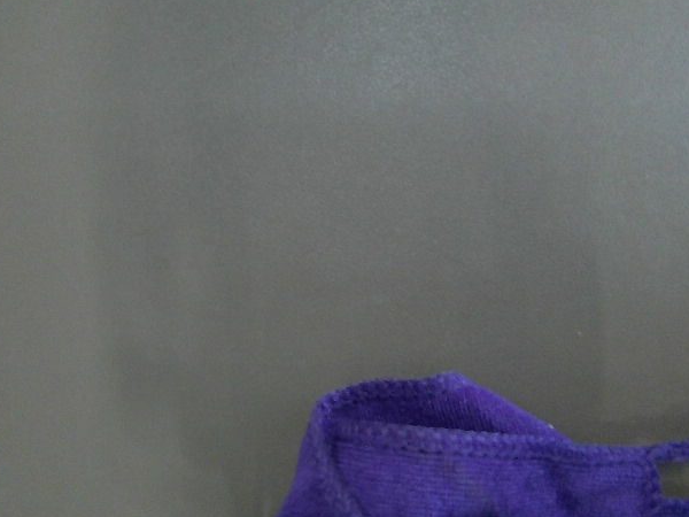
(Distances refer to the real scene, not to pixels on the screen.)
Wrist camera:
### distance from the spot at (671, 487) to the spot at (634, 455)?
2.2 centimetres

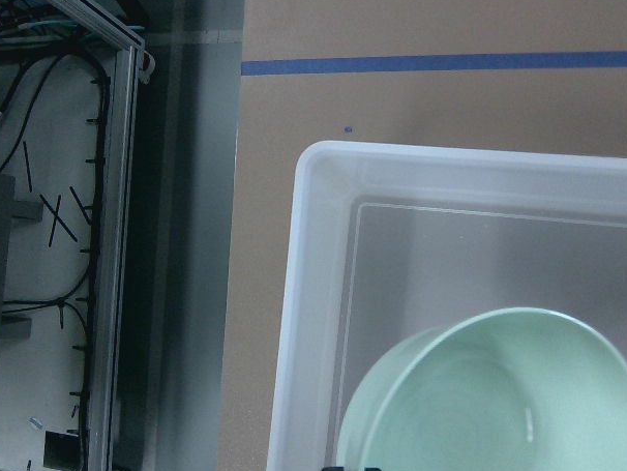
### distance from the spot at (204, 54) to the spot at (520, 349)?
124.4 centimetres

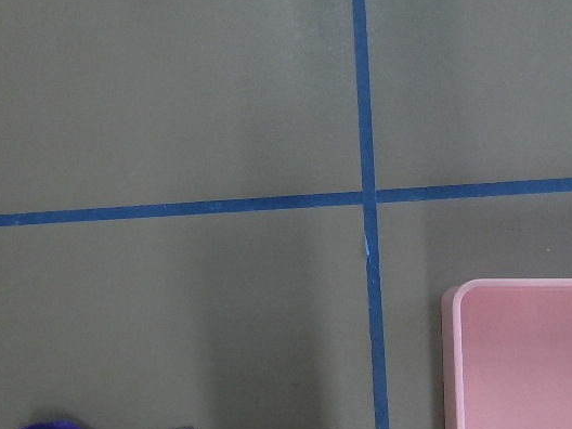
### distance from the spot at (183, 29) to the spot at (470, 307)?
31.4 centimetres

